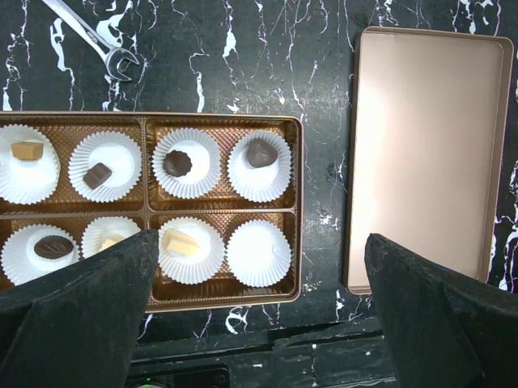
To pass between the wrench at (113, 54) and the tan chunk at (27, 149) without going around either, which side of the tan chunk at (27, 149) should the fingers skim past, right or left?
right

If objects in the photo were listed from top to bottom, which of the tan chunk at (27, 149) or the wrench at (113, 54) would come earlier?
the wrench

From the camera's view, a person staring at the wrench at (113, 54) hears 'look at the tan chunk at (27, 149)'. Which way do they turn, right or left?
left

